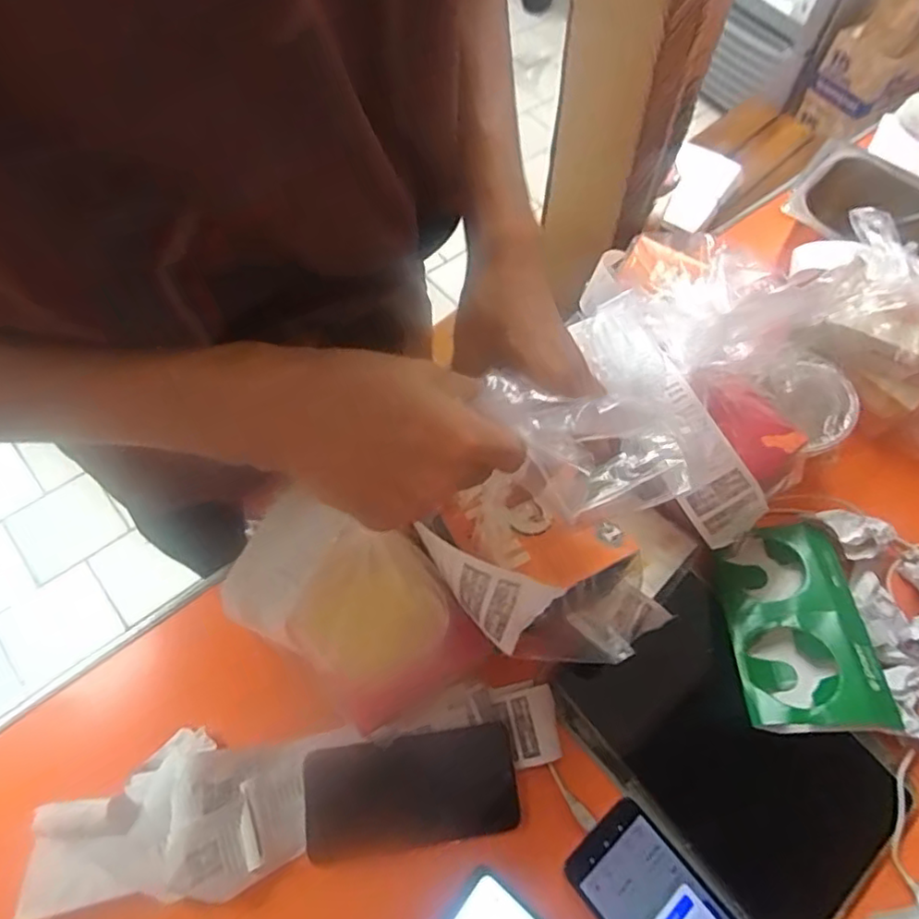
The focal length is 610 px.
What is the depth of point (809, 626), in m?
0.506
